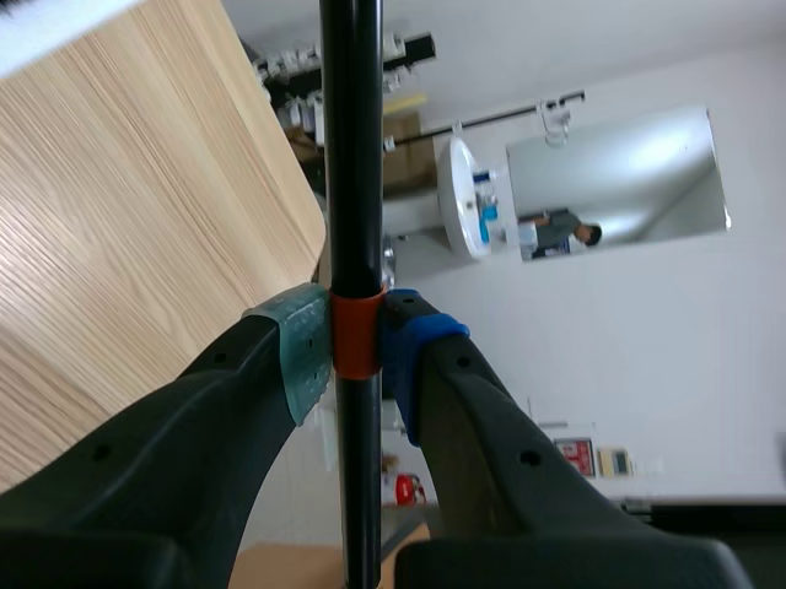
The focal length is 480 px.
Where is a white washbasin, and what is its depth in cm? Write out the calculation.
Location: (457, 162)
Edges: (449, 142), (470, 258)
Span in the image = √((470 − 449)² + (258 − 142)²) = 118 px
Physical span ≈ 50.8 cm
Depth = focal length × physical span / span in the image = 480 × 50.8 / 118 = 206.6 cm
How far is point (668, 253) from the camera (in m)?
2.203
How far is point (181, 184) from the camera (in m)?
0.413
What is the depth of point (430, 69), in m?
2.077
